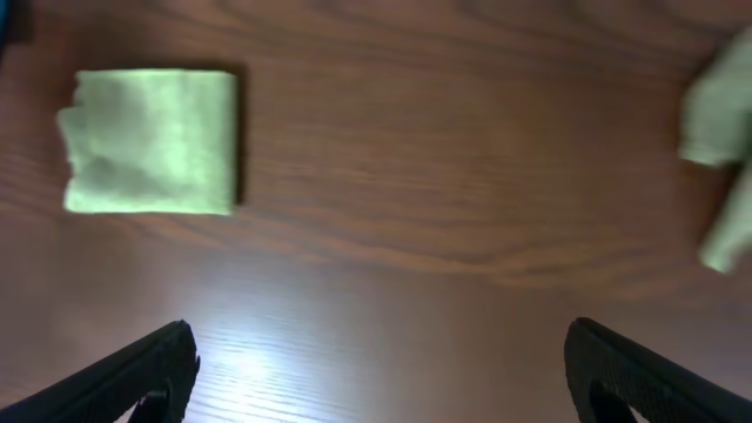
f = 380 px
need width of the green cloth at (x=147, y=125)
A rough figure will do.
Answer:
Approximately 17 centimetres
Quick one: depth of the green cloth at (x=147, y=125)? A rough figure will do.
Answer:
Approximately 37 centimetres
